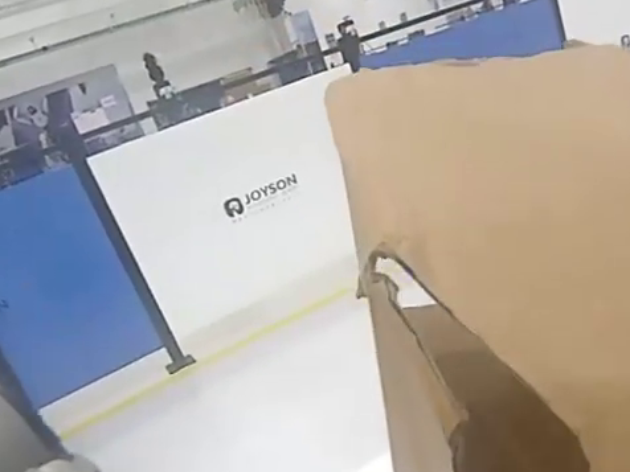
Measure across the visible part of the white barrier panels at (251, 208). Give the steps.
Actual size ≈ 106.5 cm
Opposite edges: (215, 113), (289, 307)
Size in pixels = sqrt((289 - 215)^2 + (307 - 113)^2) = 208 px
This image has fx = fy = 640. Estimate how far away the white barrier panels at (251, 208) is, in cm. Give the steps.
Distance from the camera = focal length * actual size / size in pixels = 640 * 106.5 / 208 = 327.7 cm
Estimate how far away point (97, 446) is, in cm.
276.4
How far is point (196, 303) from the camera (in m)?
3.29
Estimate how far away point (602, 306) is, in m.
0.10
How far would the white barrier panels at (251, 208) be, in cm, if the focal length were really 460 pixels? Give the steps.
Distance from the camera = focal length * actual size / size in pixels = 460 * 106.5 / 208 = 235.5 cm
